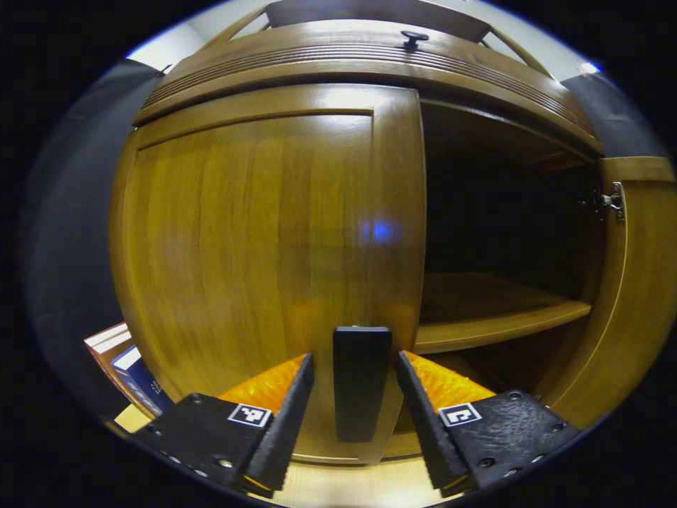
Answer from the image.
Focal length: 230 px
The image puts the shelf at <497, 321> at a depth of 16.6 centimetres.
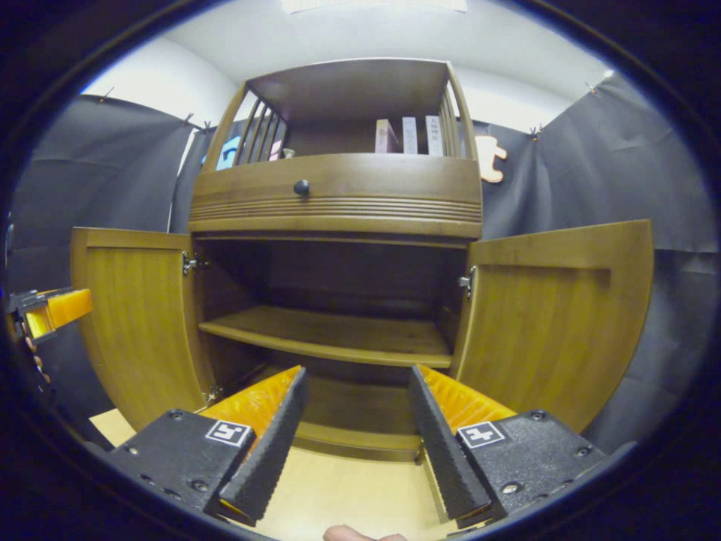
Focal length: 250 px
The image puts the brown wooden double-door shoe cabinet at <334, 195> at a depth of 35.8 centimetres.
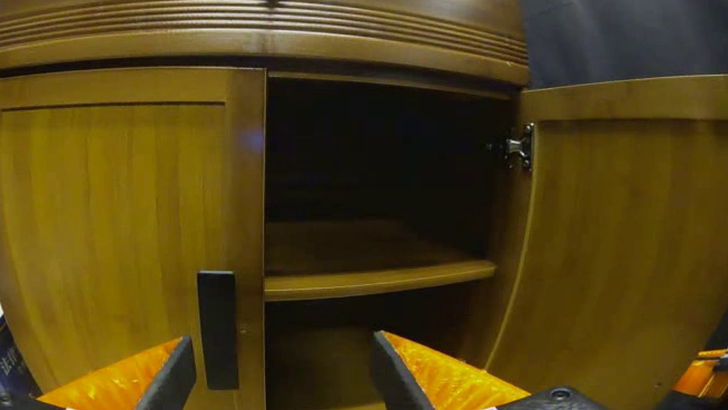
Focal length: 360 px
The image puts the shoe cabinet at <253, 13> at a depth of 23.5 centimetres.
